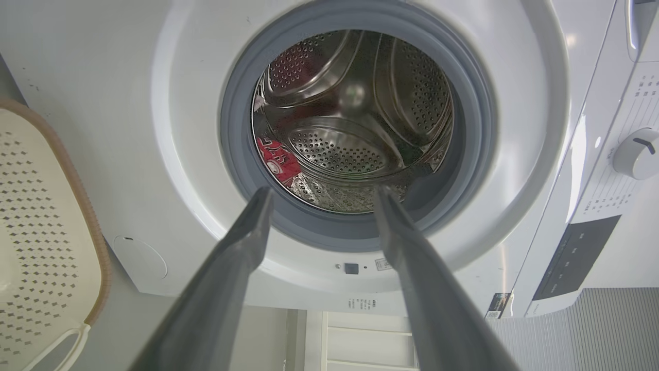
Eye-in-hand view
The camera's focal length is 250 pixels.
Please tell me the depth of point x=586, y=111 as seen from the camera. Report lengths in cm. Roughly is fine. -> It's 26 cm away.
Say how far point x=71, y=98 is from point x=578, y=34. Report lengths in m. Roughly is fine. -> About 0.59 m.
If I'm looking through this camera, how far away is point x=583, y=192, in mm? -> 300 mm.
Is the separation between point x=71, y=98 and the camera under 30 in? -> yes
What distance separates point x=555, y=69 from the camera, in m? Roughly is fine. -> Roughly 0.25 m from the viewpoint.
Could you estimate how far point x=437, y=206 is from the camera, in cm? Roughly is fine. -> 35 cm from the camera.
